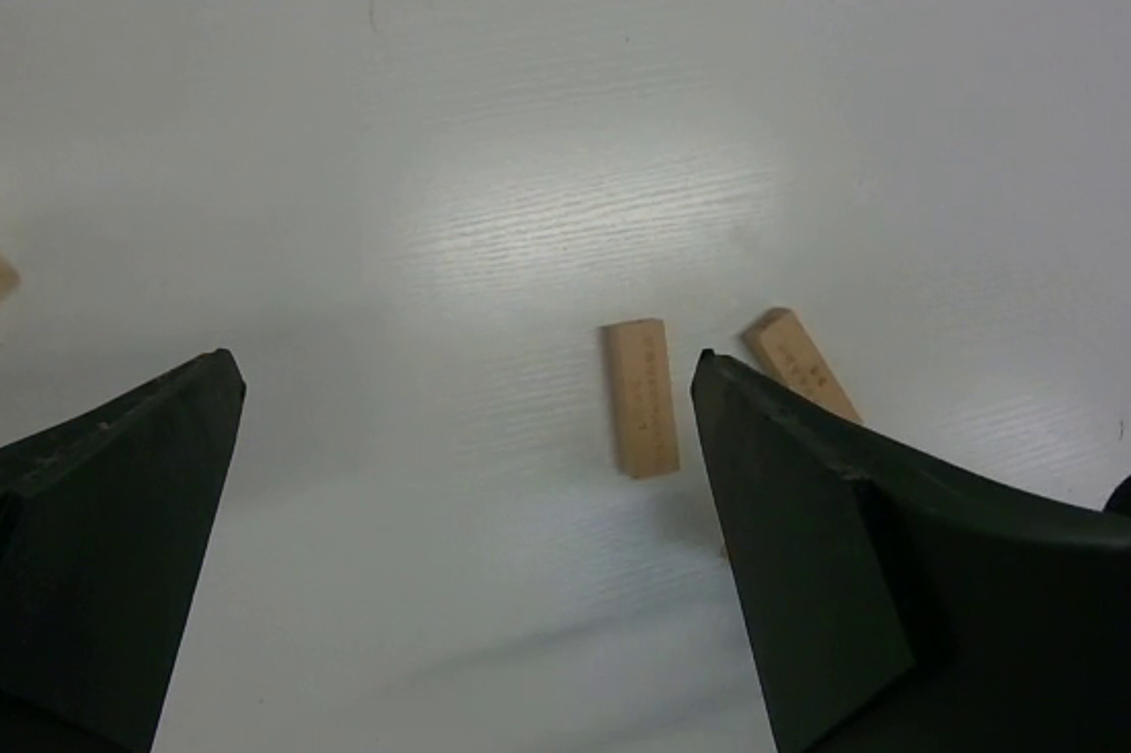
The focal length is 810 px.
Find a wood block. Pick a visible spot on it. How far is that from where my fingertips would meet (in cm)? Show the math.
Where the fingertips would meet: pixel (461, 372), depth ≈ 14.9 cm
Wood block: pixel (635, 343), depth ≈ 38.3 cm
Forward = object depth - fingertip depth = 38.3 - 14.9 = 23.4 cm
Right of the fingertips ≈ 7.2 cm
Down from the fingertips ≈ 1.6 cm
Straight-line distance = √(forward² + right² + down²) = √(23.4² + 7.2² + 1.6²) = 24.5 cm
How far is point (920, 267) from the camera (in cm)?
43.3
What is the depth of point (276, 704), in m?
0.357
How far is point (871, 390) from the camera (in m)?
0.427
